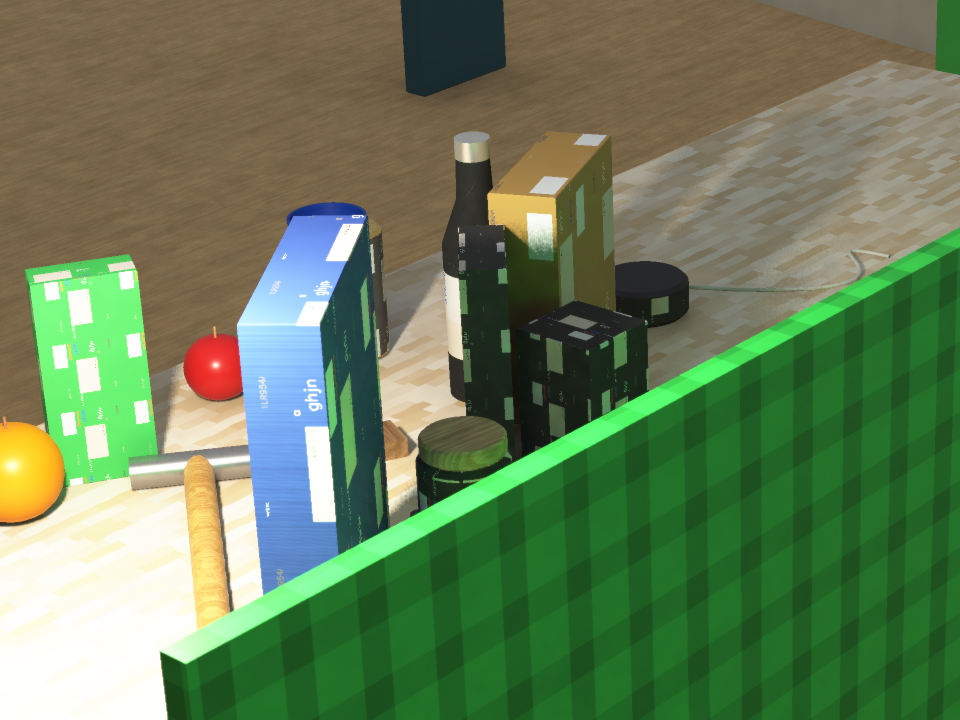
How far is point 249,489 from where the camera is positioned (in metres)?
1.992

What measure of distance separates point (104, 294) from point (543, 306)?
1.169 ft

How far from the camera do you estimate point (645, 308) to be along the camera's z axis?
7.347 feet

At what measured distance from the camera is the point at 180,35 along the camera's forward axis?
6.035 meters

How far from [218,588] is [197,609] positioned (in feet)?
0.085

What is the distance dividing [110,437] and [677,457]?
686mm

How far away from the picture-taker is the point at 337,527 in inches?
63.62

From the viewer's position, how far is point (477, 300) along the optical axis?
6.322ft

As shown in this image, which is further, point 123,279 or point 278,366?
point 123,279

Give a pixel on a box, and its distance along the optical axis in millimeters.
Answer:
[577, 369], 1926 millimeters

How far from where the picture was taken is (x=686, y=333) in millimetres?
2236

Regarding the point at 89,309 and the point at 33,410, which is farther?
the point at 33,410

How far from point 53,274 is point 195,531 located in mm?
245

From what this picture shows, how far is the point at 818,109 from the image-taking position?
2795 mm

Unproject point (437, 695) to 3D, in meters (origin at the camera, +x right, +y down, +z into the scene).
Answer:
(-0.023, 0.183, 1.348)

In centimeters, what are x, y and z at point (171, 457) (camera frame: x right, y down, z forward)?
(-24.9, 7.9, 199.4)

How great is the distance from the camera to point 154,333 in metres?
4.341

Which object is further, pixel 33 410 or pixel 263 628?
pixel 33 410
